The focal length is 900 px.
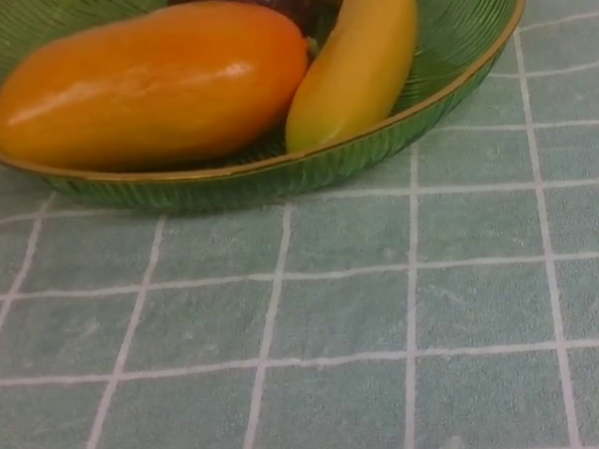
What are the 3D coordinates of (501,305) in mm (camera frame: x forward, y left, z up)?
(291, -66, -27)

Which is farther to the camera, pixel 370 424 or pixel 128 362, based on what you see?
pixel 128 362

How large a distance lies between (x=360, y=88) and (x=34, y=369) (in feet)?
0.505

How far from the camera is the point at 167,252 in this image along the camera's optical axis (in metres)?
0.346

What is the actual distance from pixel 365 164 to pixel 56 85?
0.116 m

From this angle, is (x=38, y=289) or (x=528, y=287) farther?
(x=38, y=289)

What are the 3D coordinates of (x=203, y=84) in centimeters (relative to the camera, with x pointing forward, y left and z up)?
(34.3, 3.4, 5.1)

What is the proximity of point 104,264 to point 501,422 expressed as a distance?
0.538ft

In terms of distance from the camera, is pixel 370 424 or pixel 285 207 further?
pixel 285 207

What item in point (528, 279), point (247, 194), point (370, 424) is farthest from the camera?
point (247, 194)

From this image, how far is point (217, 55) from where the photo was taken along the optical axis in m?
0.346

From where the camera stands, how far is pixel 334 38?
1.230 feet

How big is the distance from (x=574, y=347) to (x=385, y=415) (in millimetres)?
63

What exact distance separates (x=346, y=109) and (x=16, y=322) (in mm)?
140

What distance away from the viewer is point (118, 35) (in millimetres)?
358

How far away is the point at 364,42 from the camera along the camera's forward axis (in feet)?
1.209

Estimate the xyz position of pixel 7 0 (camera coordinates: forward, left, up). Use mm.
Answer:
(456, 134, 105)

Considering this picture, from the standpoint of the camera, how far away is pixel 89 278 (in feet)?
1.128

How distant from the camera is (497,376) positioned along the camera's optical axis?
0.269 metres

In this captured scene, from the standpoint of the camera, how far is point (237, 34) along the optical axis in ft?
1.151

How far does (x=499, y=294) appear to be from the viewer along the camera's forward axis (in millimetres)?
294

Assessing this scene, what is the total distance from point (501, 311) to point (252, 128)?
4.94 inches

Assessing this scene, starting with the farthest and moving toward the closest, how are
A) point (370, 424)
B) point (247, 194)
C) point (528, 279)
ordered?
point (247, 194) > point (528, 279) > point (370, 424)
